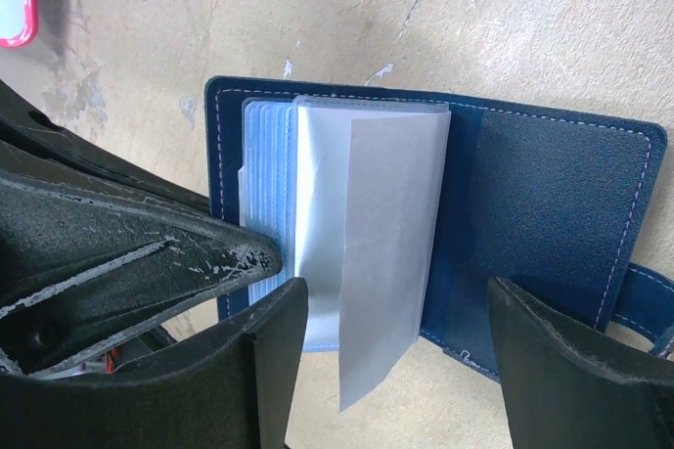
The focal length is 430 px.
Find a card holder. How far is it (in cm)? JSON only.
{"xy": [550, 175], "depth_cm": 13.4}
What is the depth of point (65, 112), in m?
0.326
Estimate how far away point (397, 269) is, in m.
0.149
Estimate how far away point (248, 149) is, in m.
0.130
